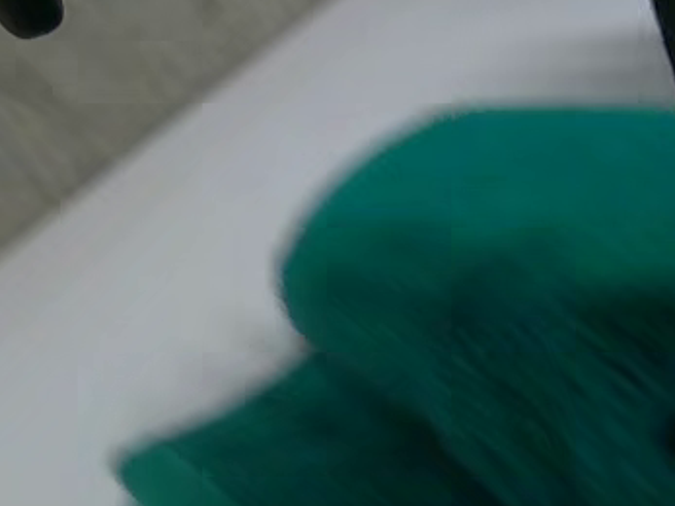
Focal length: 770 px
**Question:** distance camera the spot at (113, 12)
Roughly is fine.
**Answer:** 65 centimetres

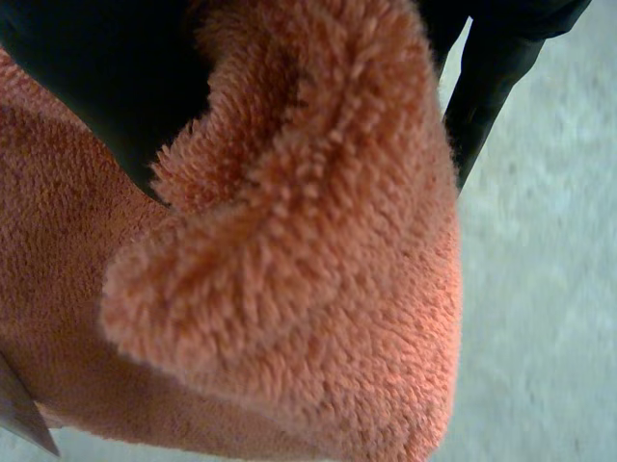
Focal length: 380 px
**Question:** distance camera the spot at (588, 89)
Roughly is fine.
**Answer:** 73 centimetres

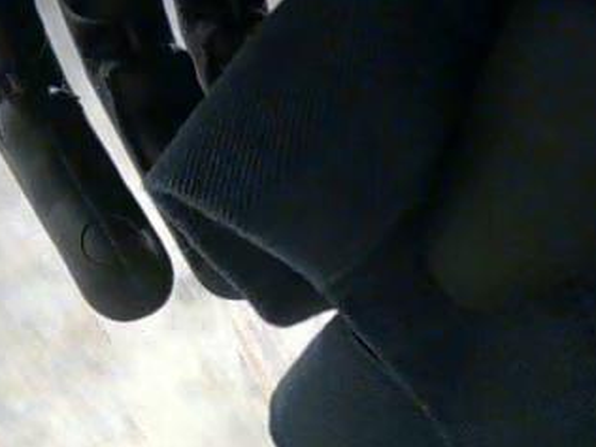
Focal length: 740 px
**Question:** distance camera the spot at (72, 389)
Roughly is fine.
**Answer:** 80 centimetres

